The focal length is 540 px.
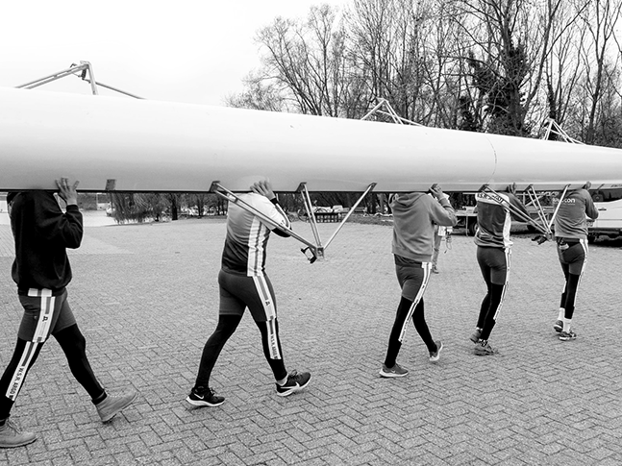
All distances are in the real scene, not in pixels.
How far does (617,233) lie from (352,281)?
990 cm

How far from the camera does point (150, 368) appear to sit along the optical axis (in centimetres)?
497

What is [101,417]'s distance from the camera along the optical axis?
3.72 metres

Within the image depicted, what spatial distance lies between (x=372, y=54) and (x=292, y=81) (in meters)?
12.1

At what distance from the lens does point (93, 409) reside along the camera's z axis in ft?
13.1

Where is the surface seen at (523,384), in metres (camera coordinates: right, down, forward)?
(1.81, 1.30, 4.62)

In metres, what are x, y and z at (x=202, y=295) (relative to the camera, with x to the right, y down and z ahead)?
(-1.75, 1.01, 8.77)

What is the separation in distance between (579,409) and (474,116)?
26496mm

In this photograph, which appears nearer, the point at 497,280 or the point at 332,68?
the point at 497,280

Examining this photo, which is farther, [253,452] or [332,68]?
[332,68]

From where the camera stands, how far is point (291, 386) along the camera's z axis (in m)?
4.29

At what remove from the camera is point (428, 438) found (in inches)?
141

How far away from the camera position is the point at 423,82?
2874cm

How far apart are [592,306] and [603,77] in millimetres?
25451

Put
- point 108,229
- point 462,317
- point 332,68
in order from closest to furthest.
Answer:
point 462,317
point 108,229
point 332,68

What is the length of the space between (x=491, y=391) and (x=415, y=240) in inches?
54.7

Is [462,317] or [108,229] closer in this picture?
[462,317]

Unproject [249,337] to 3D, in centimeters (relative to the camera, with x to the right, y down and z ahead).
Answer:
(-68, 116, 602)

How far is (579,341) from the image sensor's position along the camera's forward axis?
6.01m

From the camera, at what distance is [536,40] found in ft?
83.6

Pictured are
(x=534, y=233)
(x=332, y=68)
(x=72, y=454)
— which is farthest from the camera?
(x=332, y=68)

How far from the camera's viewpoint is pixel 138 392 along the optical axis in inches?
172

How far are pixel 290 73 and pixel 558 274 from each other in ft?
116
